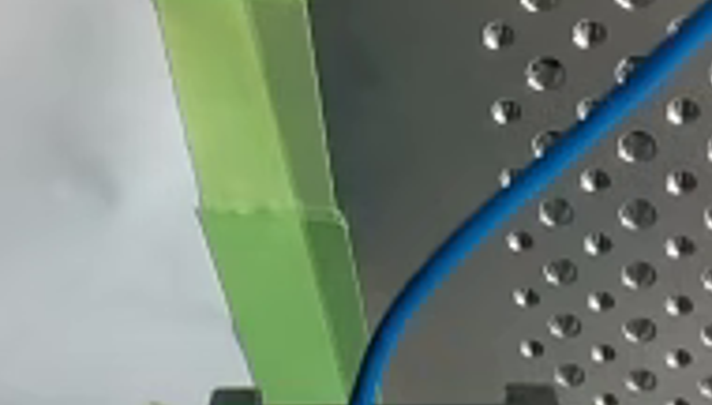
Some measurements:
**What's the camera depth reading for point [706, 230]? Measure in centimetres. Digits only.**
27.9

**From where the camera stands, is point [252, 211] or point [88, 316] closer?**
point [252, 211]

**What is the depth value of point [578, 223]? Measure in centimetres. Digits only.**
28.8

